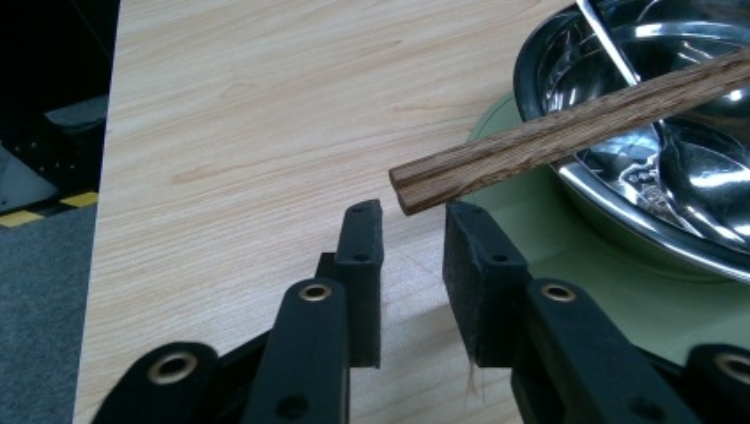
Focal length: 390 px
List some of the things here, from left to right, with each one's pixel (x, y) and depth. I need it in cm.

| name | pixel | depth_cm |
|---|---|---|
| brown wooden chopsticks | [444, 175] | 11.4 |
| stainless steel bowl | [563, 64] | 14.8 |
| green plate | [664, 304] | 12.8 |
| metal spoon | [706, 189] | 13.7 |

